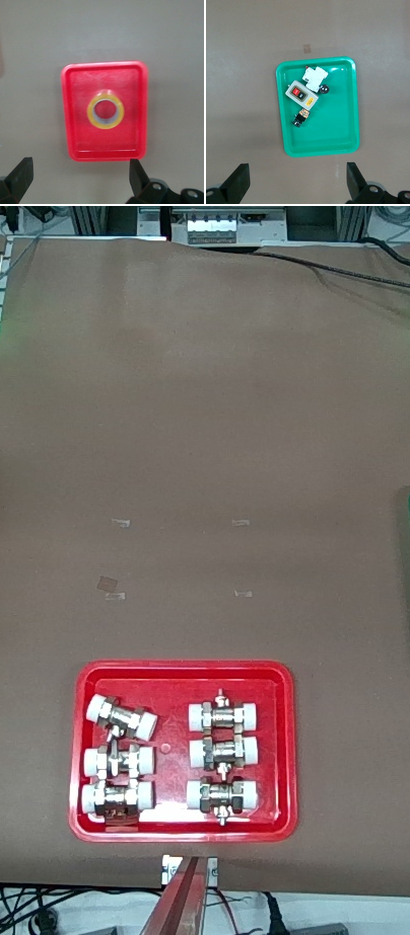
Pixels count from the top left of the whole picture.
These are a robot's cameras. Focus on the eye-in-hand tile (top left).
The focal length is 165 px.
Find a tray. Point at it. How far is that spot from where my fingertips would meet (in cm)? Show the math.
Where the fingertips would meet: at (82, 162), depth ≈ 16.4 cm
Tray: at (80, 85), depth ≈ 54.0 cm
Ahead = object depth - fingertip depth = 54.0 - 16.4 = 37.6 cm
Right of the fingertips ≈ -3.3 cm
Down from the fingertips ≈ -11.7 cm
Distance = sqrt(ahead^2 + right^2 + down^2) = sqrt(37.6^2 + (-3.3)^2 + (-11.7)^2) = 39.5 cm
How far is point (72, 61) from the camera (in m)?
0.526
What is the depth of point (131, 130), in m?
0.567
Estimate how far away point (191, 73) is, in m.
0.513
